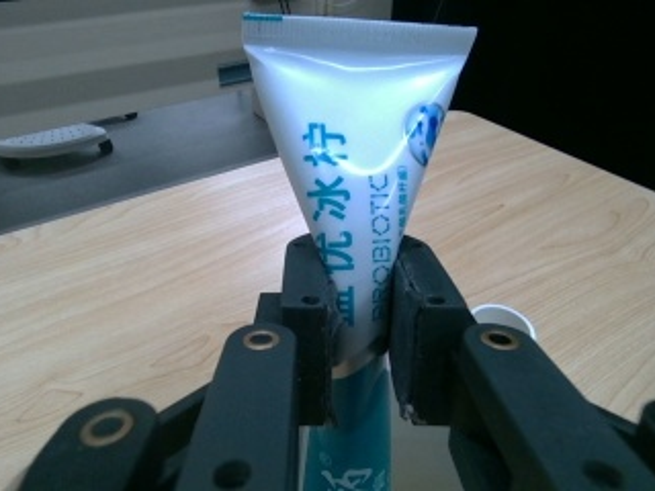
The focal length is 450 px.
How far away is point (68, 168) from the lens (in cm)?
169.5

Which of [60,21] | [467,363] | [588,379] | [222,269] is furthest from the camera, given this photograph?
[60,21]

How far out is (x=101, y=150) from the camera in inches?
71.61

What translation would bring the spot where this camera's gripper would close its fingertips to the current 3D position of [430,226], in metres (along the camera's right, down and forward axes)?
(0.079, -0.023, 0.254)

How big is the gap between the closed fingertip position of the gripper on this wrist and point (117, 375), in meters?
0.19

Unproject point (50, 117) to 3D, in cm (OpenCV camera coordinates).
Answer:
(-76.1, -35.1, 118.1)

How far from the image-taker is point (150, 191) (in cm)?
157.9

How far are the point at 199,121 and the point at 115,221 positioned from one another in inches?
72.28

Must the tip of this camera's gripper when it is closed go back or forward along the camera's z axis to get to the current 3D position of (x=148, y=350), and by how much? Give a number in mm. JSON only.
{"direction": "forward", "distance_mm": 147}

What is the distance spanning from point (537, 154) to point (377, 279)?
445 mm

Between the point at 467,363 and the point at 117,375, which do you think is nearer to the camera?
the point at 467,363

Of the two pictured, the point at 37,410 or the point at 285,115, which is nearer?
the point at 285,115

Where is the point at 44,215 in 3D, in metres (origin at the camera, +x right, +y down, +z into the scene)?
(-0.953, -0.100, 1.447)

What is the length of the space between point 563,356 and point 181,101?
1.34 m

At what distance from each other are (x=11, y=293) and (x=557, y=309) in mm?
368

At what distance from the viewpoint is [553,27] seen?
785mm

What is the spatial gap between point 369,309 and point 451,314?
0.065 feet

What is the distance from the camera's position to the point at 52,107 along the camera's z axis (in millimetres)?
1169

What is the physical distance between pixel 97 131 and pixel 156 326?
1.72 metres

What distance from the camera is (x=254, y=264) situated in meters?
0.33

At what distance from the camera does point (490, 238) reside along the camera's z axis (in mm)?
355

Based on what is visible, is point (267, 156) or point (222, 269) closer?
point (222, 269)

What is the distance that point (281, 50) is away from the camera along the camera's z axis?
0.274ft

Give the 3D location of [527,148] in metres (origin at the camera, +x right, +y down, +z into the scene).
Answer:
(0.213, -0.104, 0.482)

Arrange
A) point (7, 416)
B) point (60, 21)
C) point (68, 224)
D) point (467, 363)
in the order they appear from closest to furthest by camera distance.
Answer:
point (467, 363) → point (7, 416) → point (68, 224) → point (60, 21)

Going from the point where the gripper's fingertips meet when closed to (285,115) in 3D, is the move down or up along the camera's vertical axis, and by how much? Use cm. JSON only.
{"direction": "up", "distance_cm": 3.2}

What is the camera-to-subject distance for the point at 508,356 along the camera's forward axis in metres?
0.07
